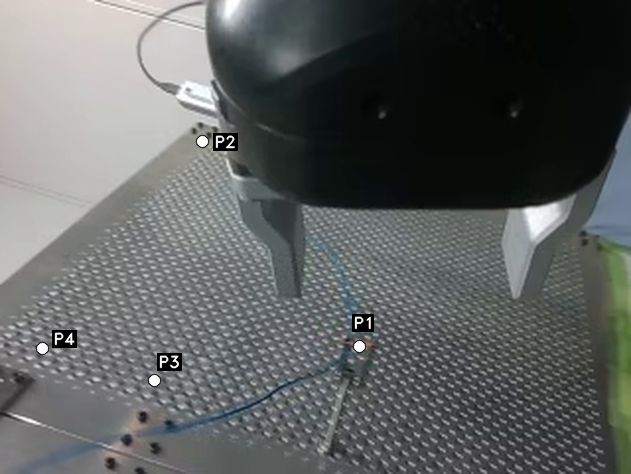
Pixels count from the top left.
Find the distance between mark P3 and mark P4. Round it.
13 cm
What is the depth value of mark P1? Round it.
76 cm
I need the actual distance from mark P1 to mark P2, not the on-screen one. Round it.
58 cm
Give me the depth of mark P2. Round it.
116 cm
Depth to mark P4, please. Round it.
70 cm
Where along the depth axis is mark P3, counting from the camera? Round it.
69 cm
